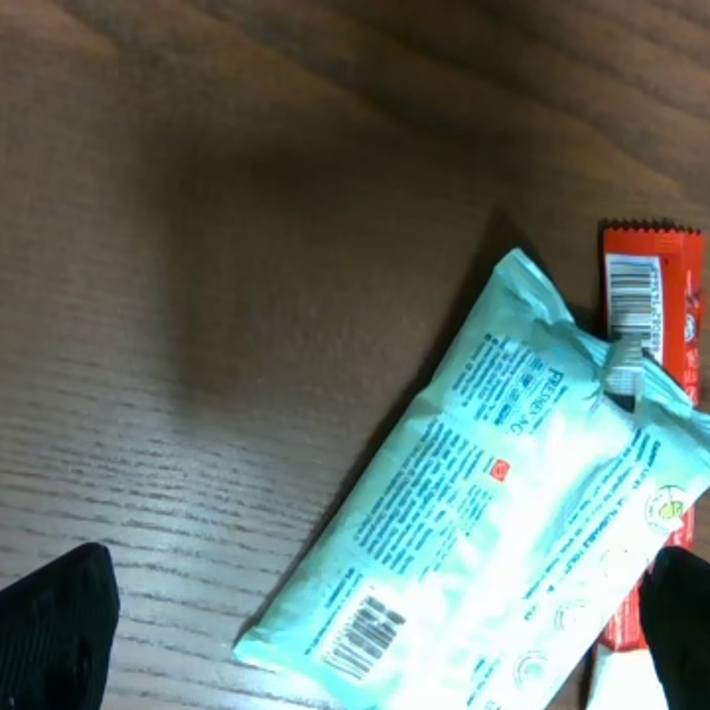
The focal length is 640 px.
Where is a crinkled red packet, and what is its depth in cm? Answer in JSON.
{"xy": [653, 255], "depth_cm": 18.3}
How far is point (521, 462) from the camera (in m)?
0.161
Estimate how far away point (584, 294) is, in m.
0.187
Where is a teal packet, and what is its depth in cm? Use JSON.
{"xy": [470, 570], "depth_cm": 16.5}
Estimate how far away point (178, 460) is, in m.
0.175
